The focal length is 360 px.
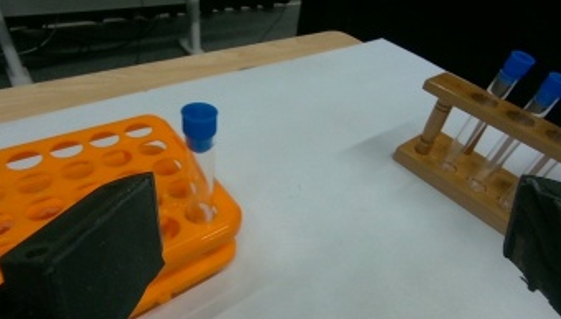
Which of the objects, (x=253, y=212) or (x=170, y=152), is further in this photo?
(x=253, y=212)

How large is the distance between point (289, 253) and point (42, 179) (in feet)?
0.514

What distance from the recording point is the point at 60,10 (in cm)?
145.5

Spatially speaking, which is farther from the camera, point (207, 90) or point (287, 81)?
point (287, 81)

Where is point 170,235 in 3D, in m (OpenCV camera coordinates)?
(-0.058, 0.041, 0.192)

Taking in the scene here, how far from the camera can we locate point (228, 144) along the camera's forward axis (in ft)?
1.083

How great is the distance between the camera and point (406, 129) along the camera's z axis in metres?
0.390

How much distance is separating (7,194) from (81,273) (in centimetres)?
17.7

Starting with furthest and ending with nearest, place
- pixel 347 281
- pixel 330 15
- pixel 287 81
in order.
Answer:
1. pixel 330 15
2. pixel 287 81
3. pixel 347 281

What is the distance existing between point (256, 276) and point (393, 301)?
9.0cm

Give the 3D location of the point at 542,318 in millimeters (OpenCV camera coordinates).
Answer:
(177, 107, 228)

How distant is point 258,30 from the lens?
2213 mm

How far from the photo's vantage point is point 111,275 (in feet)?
0.227

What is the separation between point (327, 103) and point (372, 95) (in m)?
0.069

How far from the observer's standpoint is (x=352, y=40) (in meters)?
0.633

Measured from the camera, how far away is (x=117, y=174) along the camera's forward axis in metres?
0.219

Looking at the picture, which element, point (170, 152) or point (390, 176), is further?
point (390, 176)

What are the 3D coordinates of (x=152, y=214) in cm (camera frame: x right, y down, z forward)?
(-2.9, 1.3, 8.4)

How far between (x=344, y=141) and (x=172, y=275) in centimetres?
22.0

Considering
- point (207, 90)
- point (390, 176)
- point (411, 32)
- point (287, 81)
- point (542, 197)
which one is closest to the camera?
point (542, 197)

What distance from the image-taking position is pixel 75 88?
407mm

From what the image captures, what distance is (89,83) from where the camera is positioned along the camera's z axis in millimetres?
417

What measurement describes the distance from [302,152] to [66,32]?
1937 millimetres
